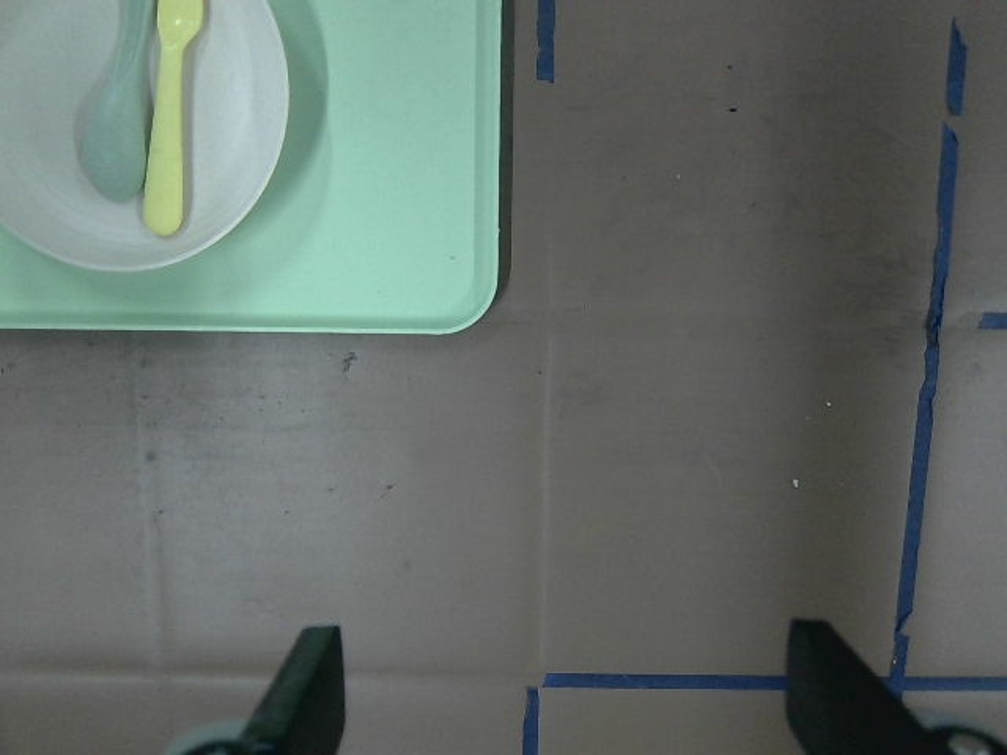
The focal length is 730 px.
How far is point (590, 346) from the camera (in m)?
0.44
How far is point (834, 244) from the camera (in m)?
0.43
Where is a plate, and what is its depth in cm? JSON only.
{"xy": [57, 43], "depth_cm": 40.9}
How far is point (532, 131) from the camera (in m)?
0.42
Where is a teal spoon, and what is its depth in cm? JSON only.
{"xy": [114, 145], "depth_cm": 41.5}
